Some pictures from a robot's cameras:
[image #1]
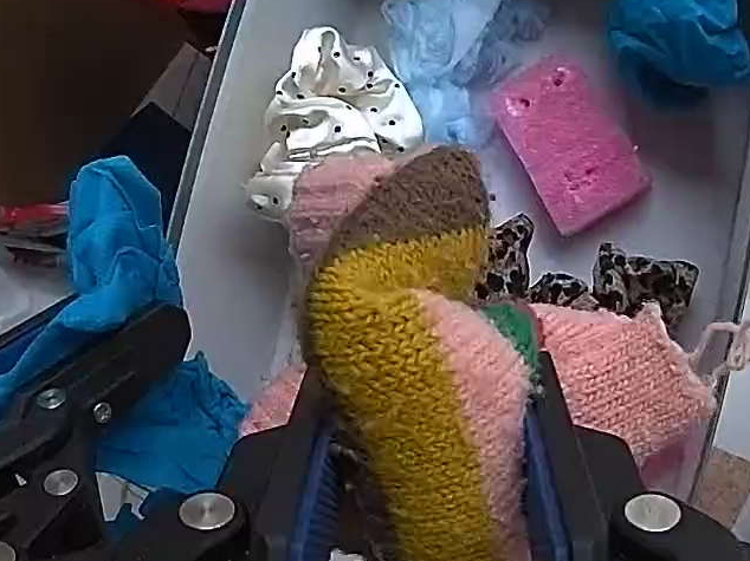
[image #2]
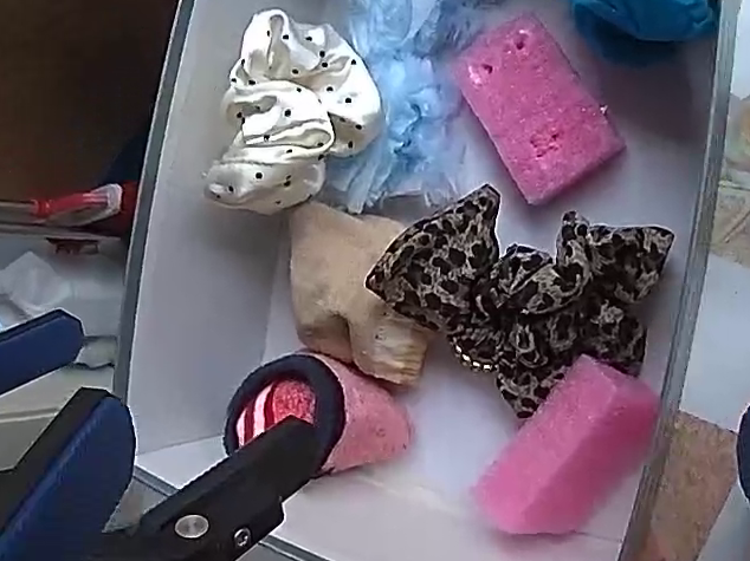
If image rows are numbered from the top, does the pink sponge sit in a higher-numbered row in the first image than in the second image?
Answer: no
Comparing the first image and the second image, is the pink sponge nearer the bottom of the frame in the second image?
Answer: yes
